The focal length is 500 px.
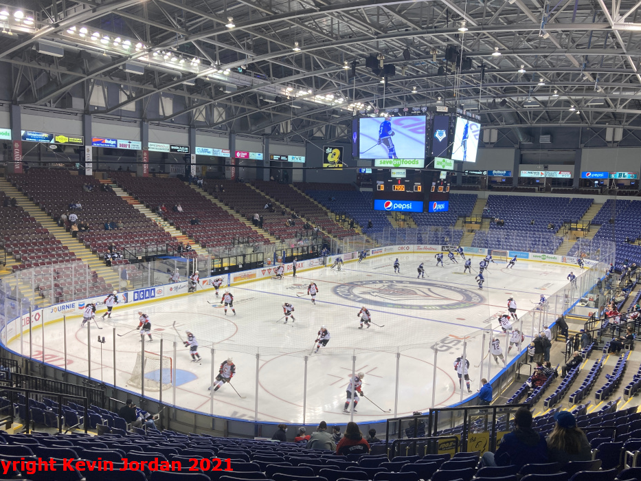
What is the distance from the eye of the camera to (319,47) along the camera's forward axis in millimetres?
25626

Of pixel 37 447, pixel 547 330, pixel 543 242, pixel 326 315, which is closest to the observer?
pixel 37 447

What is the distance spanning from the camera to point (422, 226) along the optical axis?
171 ft

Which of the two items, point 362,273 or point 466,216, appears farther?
point 466,216

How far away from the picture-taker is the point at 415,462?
584cm

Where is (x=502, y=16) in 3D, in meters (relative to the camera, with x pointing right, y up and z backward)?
(8.51, 10.46, -23.32)

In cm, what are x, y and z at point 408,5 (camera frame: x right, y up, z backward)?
(429, 1149, -2429)

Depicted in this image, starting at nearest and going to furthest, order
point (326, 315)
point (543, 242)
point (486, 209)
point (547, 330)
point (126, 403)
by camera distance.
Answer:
point (126, 403)
point (547, 330)
point (326, 315)
point (543, 242)
point (486, 209)

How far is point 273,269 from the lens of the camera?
33028mm

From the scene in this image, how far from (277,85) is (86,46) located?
14.0 m

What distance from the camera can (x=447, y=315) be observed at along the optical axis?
937 inches

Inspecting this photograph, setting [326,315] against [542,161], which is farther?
[542,161]

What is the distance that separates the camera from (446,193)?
2465 cm

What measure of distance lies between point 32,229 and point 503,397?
77.8 feet

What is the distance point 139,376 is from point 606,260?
95.7 feet

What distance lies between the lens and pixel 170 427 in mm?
12285

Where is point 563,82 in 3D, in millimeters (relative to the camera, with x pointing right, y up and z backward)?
(14952, 9768, -30789)

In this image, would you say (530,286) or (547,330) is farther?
(530,286)

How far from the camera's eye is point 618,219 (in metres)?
45.3

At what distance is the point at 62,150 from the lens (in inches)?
1319

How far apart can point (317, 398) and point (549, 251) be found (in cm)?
3518

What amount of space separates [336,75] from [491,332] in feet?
85.5

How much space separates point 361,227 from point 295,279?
17035 mm
